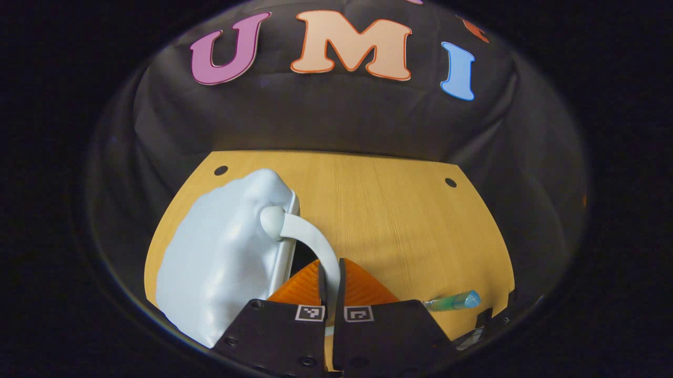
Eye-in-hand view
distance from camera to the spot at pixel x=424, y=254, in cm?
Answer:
I'd say 35.1 cm.
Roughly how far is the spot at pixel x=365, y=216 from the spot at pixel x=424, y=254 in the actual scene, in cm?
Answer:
Best guess: 19.3 cm.
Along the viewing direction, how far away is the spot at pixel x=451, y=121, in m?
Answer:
Maybe 0.470 m.
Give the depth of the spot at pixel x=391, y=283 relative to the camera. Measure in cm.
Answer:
Looks like 30.0 cm.
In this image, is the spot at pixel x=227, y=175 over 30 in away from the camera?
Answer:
No.
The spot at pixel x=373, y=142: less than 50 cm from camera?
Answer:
No.
